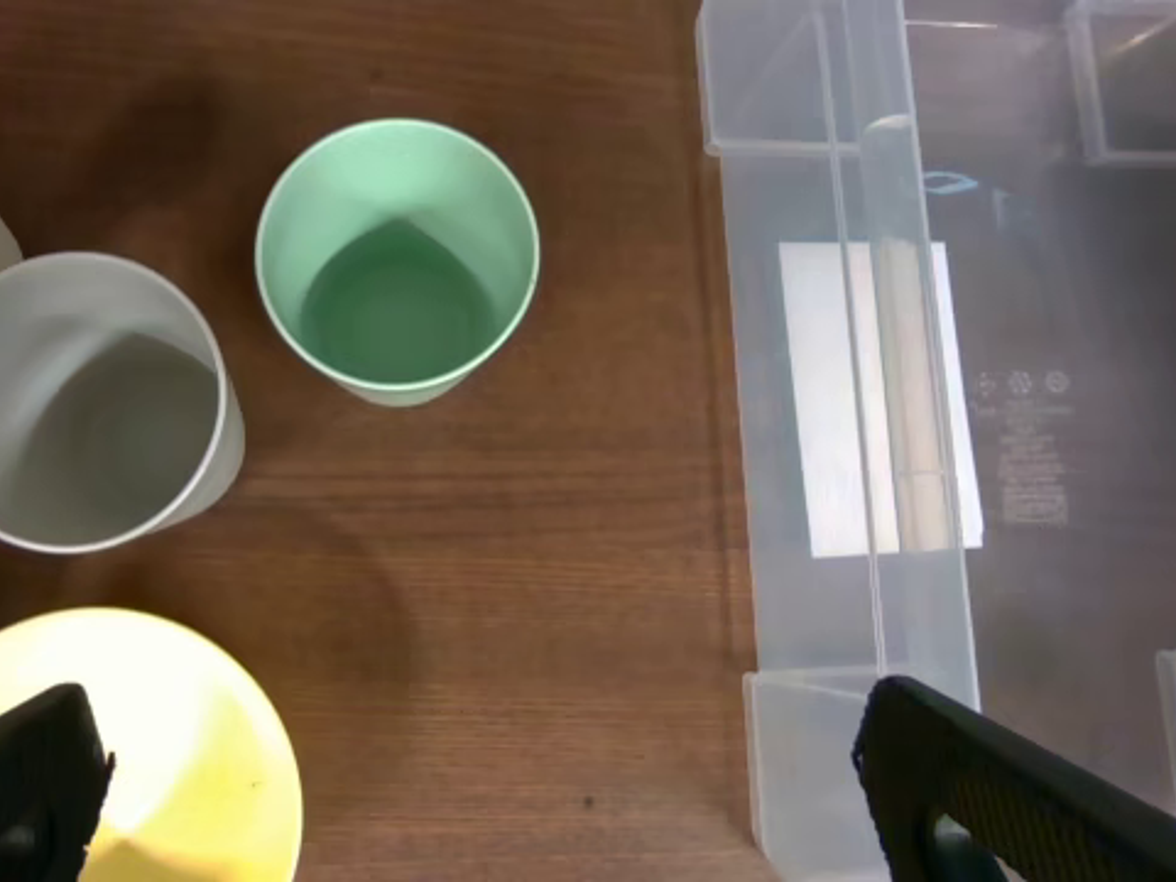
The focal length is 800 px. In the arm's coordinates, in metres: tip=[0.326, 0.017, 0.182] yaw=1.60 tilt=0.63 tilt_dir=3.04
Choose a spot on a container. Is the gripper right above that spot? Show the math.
Container: pixel (995, 197)
Going straight down, the gripper lands at: (435, 625)
Error right in the picture ≈ 0.231 m
Error up in the picture ≈ 0.176 m
Picture right, in the arm's axes = (cos(yaw), sin(yaw)) = (cos(1.60), sin(1.60)) = (-0.029, 1.000)
Picture up, in the arm's axes = (-sin(yaw), cos(yaw)) = (-1.000, -0.029)
Move = error right × picture right + error up × picture up = 0.231 × (-0.029, 1.000) + 0.176 × (-1.000, -0.029) = (-0.183, 0.226) m
Goal = tip + move = (0.326, 0.017) + (-0.183, 0.226) = (0.143, 0.243) m
Length of the move = √((-0.183)² + 0.226²) = 0.291 m
Lined up (within 0.02 m)? 0.291 ≥ 0.02, so no
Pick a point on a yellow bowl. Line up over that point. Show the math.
Yellow bowl: pixel (202, 812)
Going straight down, the gripper lands at: (435, 625)
Error right in the picture ≈ -0.078 m
Error up in the picture ≈ -0.062 m
Picture right, in the arm's axes = (cos(yaw), sin(yaw)) = (cos(1.60), sin(1.60)) = (-0.029, 1.000)
Picture up, in the arm's axes = (-sin(yaw), cos(yaw)) = (-1.000, -0.029)
Move = error right × picture right + error up × picture up = -0.078 × (-0.029, 1.000) + (-0.062) × (-1.000, -0.029) = (0.064, -0.076) m
Goal = tip + move = (0.326, 0.017) + (0.064, -0.076) = (0.390, -0.059) m
Length of the move = √(0.064² + (-0.076)²) = 0.099 m
Lined up before the move (within 0.02 m)? 0.099 ≥ 0.02, so no
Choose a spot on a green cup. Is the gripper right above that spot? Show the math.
Green cup: pixel (398, 256)
Going straight down, the gripper lands at: (435, 625)
Error right in the picture ≈ -0.017 m
Error up in the picture ≈ 0.135 m
Picture right, in the arm's axes = (cos(yaw), sin(yaw)) = (cos(1.60), sin(1.60)) = (-0.029, 1.000)
Picture up, in the arm's axes = (-sin(yaw), cos(yaw)) = (-1.000, -0.029)
Move = error right × picture right + error up × picture up = -0.017 × (-0.029, 1.000) + 0.135 × (-1.000, -0.029) = (-0.135, -0.021) m
Goal = tip + move = (0.326, 0.017) + (-0.135, -0.021) = (0.191, -0.004) m
Length of the move = √((-0.135)² + (-0.021)²) = 0.137 m
Lined up (within 0.02 m)? 0.137 ≥ 0.02, so no
